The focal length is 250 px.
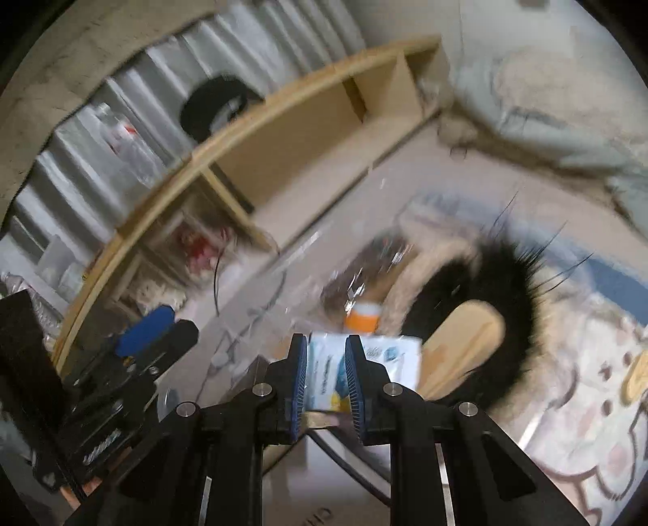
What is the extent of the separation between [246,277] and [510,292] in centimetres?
50.9

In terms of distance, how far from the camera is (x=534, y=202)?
37.7cm

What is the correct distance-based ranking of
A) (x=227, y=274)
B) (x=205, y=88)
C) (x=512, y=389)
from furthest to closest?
1. (x=227, y=274)
2. (x=205, y=88)
3. (x=512, y=389)

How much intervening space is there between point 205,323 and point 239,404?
1.729 feet

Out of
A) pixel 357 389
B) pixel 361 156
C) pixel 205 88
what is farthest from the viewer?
pixel 361 156

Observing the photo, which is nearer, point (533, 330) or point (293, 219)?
point (533, 330)

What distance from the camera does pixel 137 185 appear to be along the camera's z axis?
517 mm

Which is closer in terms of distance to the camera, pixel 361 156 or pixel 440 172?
pixel 440 172

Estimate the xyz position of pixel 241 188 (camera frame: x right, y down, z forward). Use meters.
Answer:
(-0.253, -0.270, 0.690)

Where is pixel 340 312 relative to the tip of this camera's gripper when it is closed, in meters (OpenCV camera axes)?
(0.012, -0.005, 0.095)

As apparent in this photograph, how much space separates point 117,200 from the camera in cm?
48.3

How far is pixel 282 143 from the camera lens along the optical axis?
69.5 centimetres

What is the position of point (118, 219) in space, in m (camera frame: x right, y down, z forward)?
(-0.577, -0.165, 0.502)

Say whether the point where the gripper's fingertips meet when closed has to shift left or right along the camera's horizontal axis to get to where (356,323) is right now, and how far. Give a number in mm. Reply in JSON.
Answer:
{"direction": "right", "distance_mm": 25}

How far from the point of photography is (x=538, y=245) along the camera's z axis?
159mm

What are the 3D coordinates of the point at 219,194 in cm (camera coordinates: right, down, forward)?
(-20.2, -16.0, 42.6)

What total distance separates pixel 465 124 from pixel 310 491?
28.98 inches

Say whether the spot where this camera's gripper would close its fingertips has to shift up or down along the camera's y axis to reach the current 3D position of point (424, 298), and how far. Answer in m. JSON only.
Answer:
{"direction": "up", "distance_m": 0.021}

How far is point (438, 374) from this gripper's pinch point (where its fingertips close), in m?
0.086

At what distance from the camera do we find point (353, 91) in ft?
2.455

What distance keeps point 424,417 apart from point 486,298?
5.42 inches

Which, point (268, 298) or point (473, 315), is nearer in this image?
point (473, 315)

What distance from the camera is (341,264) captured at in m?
0.485

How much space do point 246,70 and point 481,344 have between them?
869 mm

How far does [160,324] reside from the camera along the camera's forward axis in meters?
0.163

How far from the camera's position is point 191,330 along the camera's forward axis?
13.1cm

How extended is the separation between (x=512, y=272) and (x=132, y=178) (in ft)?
2.689
